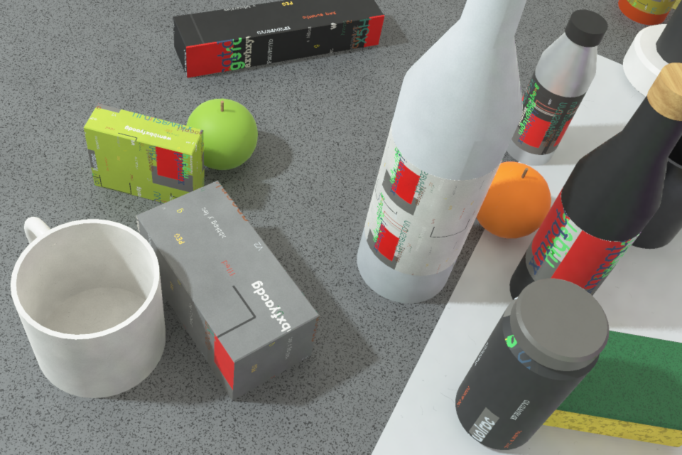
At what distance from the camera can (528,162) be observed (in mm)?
698

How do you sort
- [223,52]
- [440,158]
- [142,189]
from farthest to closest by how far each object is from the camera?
[223,52], [142,189], [440,158]

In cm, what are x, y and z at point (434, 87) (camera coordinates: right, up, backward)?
(5.4, 8.1, -44.2)

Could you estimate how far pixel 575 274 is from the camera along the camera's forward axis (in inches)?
21.37

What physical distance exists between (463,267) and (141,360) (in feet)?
0.874

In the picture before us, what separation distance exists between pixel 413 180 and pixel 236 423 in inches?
8.01

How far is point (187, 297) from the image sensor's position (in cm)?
51.2

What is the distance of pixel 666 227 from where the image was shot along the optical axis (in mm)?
635

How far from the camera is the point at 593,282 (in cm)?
55.1

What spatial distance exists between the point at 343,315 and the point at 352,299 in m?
0.016

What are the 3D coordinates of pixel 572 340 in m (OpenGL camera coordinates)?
(0.131, -0.064, -0.431)

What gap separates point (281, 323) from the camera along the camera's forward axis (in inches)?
19.77

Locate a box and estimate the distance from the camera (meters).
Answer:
(143, 154), 0.578 meters

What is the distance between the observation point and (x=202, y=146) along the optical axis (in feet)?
1.944

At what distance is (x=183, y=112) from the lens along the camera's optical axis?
2.246ft

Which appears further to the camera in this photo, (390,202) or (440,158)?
(390,202)

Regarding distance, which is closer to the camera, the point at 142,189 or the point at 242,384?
the point at 242,384

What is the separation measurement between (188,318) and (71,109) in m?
0.251
